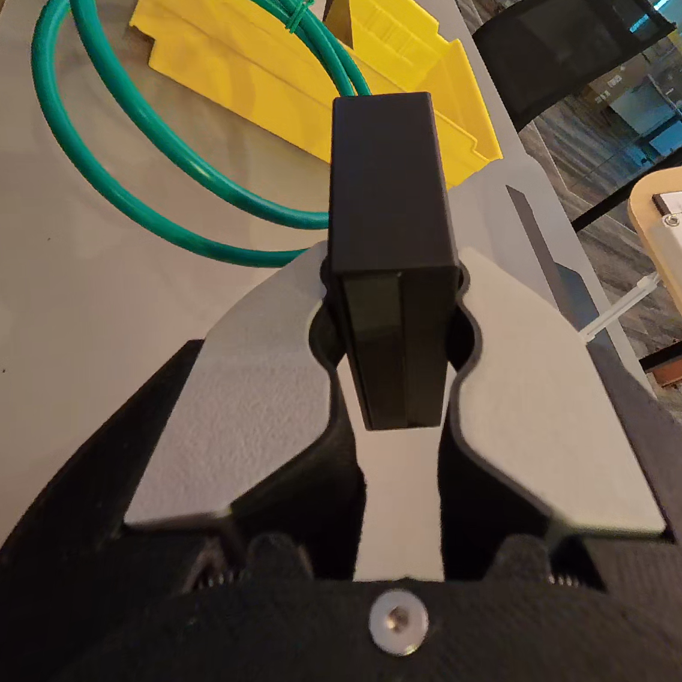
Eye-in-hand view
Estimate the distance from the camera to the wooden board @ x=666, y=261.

Around 366 mm.

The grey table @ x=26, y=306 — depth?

I'd estimate 238 mm.

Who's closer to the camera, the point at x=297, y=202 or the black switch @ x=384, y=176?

The black switch @ x=384, y=176 sits closer.

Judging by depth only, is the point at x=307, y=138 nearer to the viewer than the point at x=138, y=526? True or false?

false

